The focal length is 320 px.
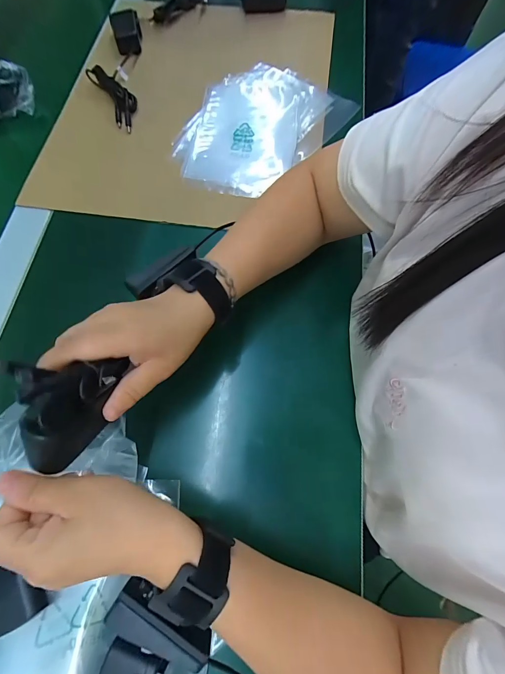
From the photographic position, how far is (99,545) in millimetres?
172

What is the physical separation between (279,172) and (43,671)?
21.58 inches

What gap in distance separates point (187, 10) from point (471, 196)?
2.269 feet

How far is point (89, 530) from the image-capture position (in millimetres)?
175

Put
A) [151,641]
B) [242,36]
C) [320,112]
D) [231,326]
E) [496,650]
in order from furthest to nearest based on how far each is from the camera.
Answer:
1. [242,36]
2. [320,112]
3. [231,326]
4. [151,641]
5. [496,650]

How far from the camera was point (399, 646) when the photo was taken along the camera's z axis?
0.691 ft

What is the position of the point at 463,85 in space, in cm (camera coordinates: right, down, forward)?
(11.8, -14.0, 19.5)

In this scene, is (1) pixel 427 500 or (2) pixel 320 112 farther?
(2) pixel 320 112

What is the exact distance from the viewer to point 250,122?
48.3 cm

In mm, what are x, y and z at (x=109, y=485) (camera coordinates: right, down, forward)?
(-94, 98, 197)

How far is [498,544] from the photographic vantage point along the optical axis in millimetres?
154

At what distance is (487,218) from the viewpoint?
17.8 centimetres

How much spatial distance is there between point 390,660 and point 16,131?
79.1cm

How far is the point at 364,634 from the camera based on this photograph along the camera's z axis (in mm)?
211

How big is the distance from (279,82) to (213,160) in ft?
0.622

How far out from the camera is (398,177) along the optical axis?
227 mm

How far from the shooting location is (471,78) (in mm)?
193

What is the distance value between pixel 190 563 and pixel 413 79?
4.864 feet

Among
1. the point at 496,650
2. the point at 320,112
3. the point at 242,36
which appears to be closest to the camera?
the point at 496,650

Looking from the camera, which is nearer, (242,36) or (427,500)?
(427,500)

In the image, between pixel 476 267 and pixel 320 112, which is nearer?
pixel 476 267

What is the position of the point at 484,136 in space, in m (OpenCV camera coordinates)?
(0.115, -0.098, 0.172)

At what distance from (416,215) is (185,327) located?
0.573 ft
